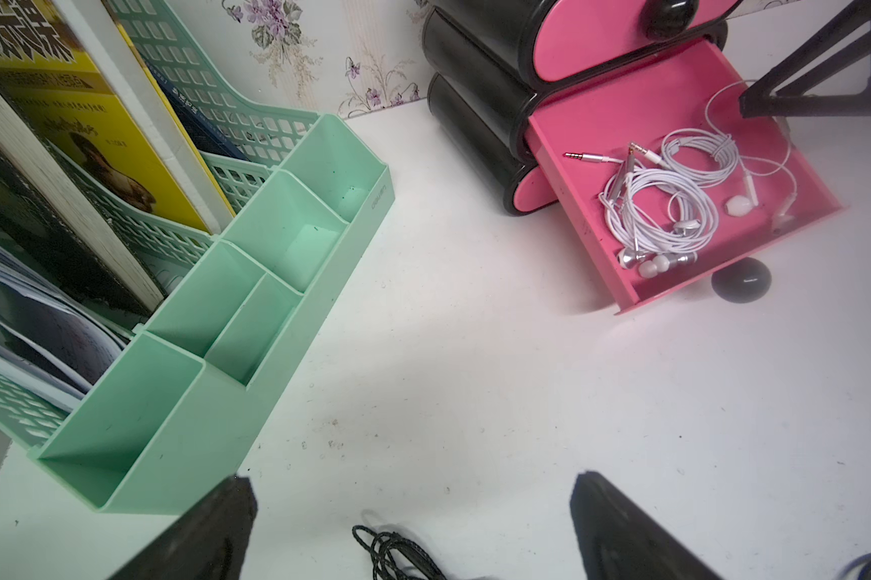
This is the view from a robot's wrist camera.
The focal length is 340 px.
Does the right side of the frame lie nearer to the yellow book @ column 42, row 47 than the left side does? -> no
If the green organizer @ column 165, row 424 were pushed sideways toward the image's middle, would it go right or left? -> right
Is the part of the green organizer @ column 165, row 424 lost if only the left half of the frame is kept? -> no
